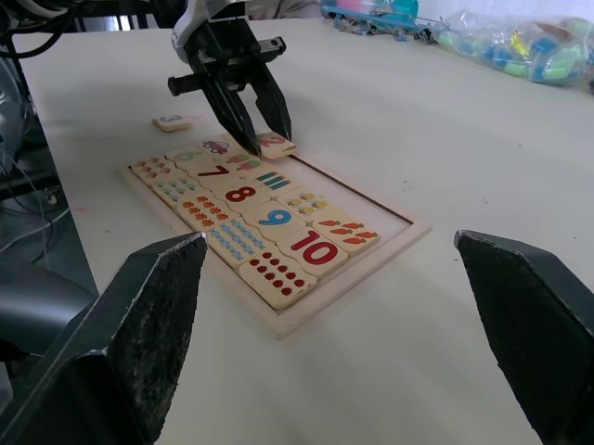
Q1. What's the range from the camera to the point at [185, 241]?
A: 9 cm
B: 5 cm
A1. A: 9 cm

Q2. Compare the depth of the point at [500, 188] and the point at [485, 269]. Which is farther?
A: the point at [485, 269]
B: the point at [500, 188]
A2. B: the point at [500, 188]

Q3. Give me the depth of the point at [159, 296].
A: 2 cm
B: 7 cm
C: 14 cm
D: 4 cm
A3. B: 7 cm

